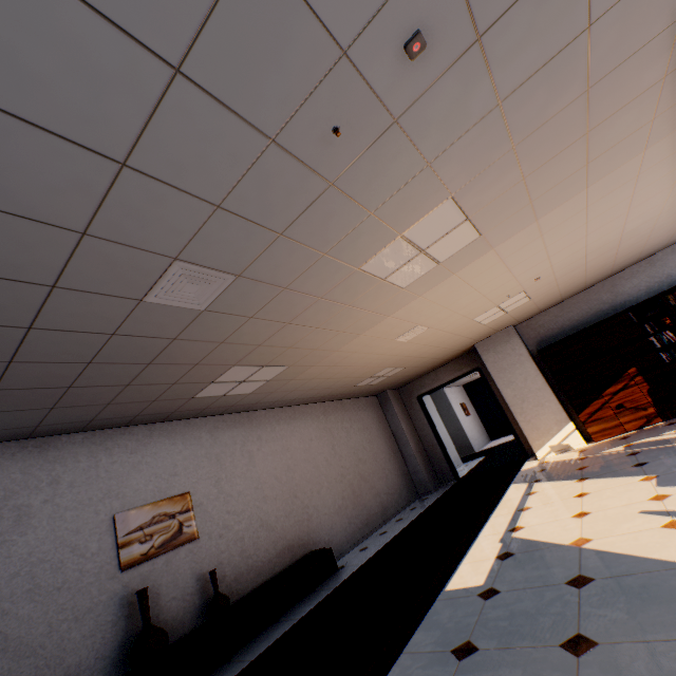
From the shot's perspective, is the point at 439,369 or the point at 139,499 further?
the point at 439,369

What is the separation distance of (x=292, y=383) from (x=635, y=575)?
456cm

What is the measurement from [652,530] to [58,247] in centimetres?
486

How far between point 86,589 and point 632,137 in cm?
685

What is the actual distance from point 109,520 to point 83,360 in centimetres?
237

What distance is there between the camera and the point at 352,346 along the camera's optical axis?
17.1ft

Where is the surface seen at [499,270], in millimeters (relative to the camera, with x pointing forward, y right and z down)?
(4609, 2197, -915)

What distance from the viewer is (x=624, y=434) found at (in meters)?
6.76

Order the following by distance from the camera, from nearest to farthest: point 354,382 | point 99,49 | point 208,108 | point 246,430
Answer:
1. point 99,49
2. point 208,108
3. point 246,430
4. point 354,382

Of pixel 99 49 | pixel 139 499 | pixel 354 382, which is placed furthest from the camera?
pixel 354 382

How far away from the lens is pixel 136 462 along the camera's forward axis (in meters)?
4.56

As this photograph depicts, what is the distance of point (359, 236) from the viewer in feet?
8.95

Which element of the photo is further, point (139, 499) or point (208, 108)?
point (139, 499)

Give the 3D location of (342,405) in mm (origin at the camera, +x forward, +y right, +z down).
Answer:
(8758, 123, 1738)

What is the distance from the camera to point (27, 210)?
1.59m

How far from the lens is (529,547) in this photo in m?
3.55

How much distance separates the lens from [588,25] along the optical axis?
71.1 inches

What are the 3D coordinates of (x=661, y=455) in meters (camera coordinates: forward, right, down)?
(4.68, 4.48, 1.63)

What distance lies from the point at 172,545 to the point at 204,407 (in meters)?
1.82

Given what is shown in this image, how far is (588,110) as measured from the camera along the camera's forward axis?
94.3 inches

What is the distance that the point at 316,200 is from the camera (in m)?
2.20

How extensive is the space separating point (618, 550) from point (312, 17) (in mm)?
4179

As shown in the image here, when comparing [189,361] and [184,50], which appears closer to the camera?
[184,50]
